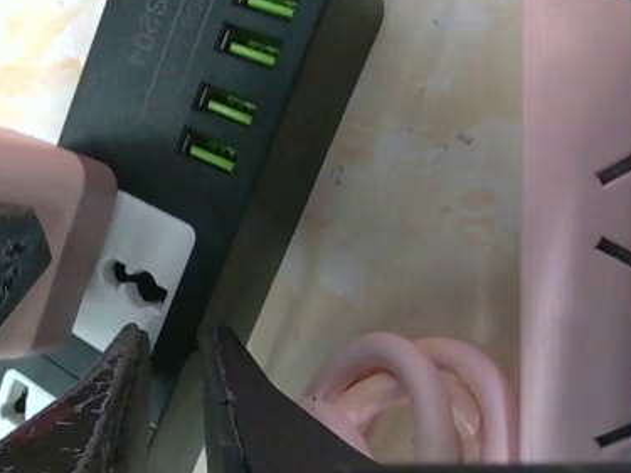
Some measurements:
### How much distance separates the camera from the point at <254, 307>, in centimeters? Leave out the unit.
16.5

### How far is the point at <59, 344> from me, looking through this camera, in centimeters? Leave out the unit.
14.7

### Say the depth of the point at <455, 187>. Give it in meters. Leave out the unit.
0.159

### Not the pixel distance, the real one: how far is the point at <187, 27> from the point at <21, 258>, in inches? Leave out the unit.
2.3

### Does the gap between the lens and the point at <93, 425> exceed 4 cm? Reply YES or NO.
YES

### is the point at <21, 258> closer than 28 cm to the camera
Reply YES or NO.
YES

